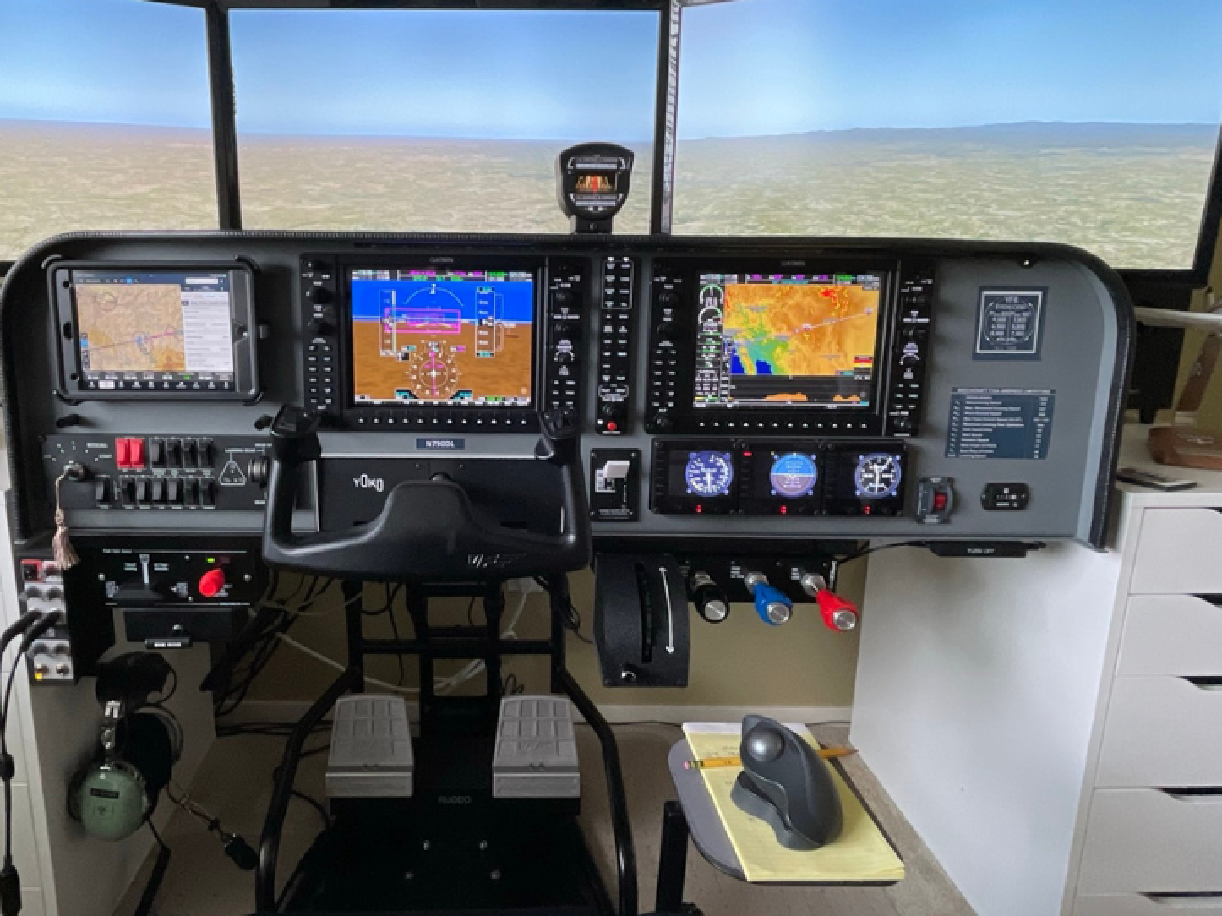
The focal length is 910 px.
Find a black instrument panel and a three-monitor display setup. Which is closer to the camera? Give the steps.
Black instrument panel: at (607, 347), depth ≈ 98.5 cm
Three-monitor display setup: at (403, 103), depth ≈ 122.0 cm
Depths: 98.5 < 122.0
Closer to the camera: black instrument panel
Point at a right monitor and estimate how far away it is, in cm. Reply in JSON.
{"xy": [977, 95], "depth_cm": 113.9}
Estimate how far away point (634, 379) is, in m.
1.000
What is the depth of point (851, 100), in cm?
117.2
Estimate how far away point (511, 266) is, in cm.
97.3
